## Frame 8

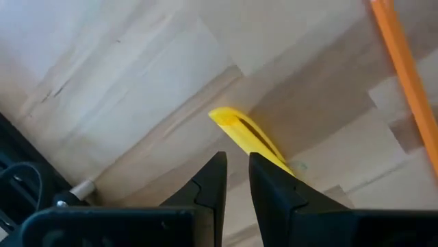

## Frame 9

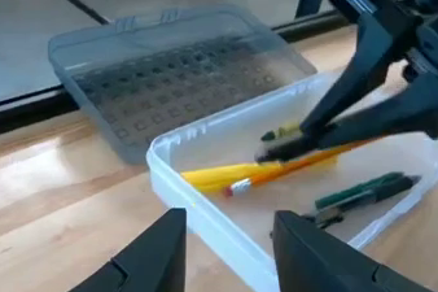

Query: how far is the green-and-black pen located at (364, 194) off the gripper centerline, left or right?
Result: 0.108 meters right.
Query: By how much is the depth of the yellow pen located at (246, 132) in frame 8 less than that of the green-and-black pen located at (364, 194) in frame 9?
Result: 0.166 meters.
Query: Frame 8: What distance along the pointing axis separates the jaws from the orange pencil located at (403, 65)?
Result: 0.013 meters.
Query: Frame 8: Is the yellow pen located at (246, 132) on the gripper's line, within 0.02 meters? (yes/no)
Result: Yes.
